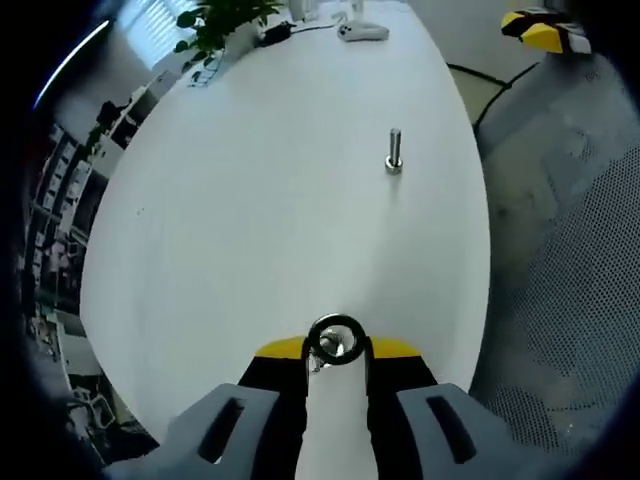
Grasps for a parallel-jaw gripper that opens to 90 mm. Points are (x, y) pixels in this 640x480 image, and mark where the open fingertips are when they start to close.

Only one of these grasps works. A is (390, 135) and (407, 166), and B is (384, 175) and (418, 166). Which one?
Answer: A

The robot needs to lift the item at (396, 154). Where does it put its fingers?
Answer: [[379, 155], [407, 146]]

